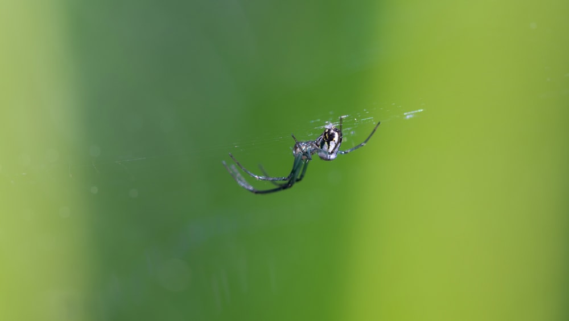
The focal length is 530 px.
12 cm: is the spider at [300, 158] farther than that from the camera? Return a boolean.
false
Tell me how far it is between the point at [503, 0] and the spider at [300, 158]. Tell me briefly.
2.8 cm or so.
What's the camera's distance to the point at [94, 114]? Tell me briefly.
Looks like 5.7 cm.
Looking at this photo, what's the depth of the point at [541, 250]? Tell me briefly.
6.0 cm.
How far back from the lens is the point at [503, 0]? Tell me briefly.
About 5.7 cm.
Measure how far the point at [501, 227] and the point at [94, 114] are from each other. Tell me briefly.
4.7 cm or so.
